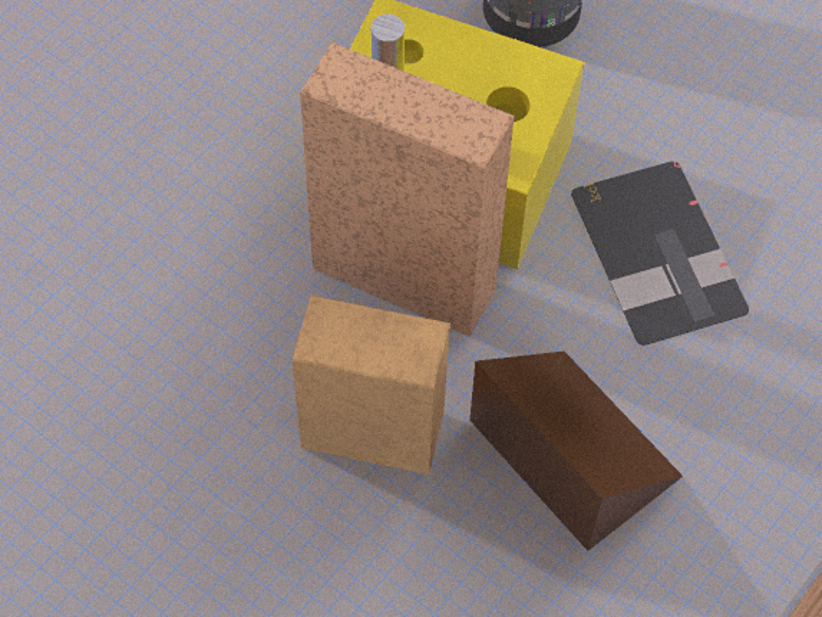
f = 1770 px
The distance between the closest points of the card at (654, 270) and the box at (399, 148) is 5cm.
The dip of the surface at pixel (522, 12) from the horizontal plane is 90°.
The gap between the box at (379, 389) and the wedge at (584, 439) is 1cm.
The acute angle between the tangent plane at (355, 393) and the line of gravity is 0°.
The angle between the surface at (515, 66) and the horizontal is 0°.
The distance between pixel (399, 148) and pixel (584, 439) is 14cm.
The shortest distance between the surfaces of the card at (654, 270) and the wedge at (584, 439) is 3cm.
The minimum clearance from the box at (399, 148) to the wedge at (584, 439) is 3cm.
